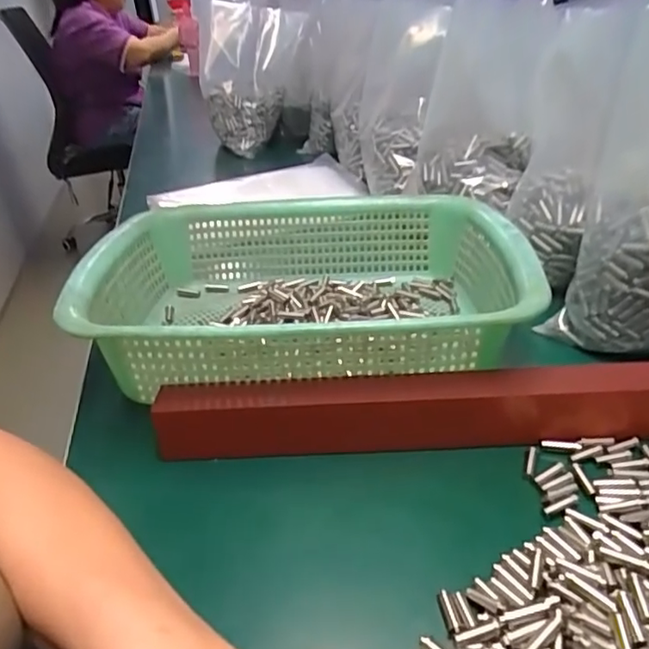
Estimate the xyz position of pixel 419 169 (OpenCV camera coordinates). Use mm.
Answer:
(92, -149, 567)

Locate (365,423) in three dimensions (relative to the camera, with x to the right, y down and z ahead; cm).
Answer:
(2.3, 5.7, 33.3)

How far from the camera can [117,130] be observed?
6.607 feet

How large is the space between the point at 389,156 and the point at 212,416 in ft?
1.404

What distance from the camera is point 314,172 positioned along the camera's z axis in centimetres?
72.9

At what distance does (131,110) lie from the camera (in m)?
1.975

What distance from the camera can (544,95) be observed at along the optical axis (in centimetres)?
49.9

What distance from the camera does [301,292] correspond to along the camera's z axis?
48.4 cm

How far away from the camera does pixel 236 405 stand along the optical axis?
32.6 centimetres

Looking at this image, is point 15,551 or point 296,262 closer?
point 15,551

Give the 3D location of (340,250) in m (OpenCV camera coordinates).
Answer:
(0.014, -0.065, 0.518)

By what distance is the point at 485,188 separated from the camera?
53.3cm

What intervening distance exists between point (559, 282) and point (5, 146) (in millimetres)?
2043

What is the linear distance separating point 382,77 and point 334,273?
27.3 cm

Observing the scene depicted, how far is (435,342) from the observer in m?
0.334

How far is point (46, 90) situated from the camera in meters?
1.882

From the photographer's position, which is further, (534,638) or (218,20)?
(218,20)

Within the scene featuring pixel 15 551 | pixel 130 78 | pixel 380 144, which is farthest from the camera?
pixel 130 78

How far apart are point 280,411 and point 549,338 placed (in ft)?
0.733

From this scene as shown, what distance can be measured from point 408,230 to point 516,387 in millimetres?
210

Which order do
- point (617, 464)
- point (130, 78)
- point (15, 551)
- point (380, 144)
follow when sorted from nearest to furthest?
point (15, 551)
point (617, 464)
point (380, 144)
point (130, 78)

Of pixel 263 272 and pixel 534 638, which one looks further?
pixel 263 272

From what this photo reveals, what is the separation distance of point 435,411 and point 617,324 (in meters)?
0.155
